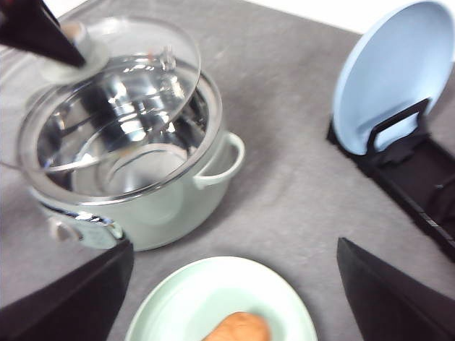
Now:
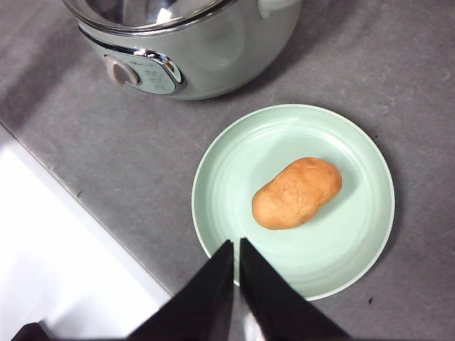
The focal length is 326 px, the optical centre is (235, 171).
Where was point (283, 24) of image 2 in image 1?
[216, 190]
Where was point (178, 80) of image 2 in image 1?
[119, 236]
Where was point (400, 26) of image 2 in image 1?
[309, 189]
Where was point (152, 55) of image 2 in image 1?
[97, 220]
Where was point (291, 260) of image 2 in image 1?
out of view
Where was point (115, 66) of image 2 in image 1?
[59, 226]
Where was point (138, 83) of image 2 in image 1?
[80, 239]
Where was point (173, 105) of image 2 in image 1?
hidden
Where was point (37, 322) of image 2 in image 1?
out of view
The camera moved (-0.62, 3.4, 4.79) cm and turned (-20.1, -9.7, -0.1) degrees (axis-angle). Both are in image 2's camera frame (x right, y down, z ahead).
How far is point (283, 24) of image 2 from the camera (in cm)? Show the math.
Match in image 1: (216, 190)
Lens distortion: small
With the camera's turn undone = (216, 190) rotated by (20.1, 9.7, 0.1) degrees = (272, 72)
Shift in y = 72 - 24 = 48 px
Pixels from centre = 72 - 171 = -99 px
Depth = (focal length × move down - pixels from centre × move ahead) / shift = (326 × 3.4 - (-99) × 4.79) / 48 = (1108.4 - (-474.21)) / 48 = 1582.61 / 48 = 33.0 cm
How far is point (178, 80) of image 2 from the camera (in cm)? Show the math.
Match in image 1: (119, 236)
Lens distortion: small
With the camera's turn undone = (119, 236) rotated by (20.1, 9.7, 0.1) degrees = (179, 120)
Shift in y = 120 - 80 = 40 px
Pixels from centre = 120 - 171 = -51 px
Depth = (focal length × move down - pixels from centre × move ahead) / shift = (326 × 3.4 - (-51) × 4.79) / 40 = (1108.4 - (-244.29)) / 40 = 1352.69 / 40 = 33.8 cm
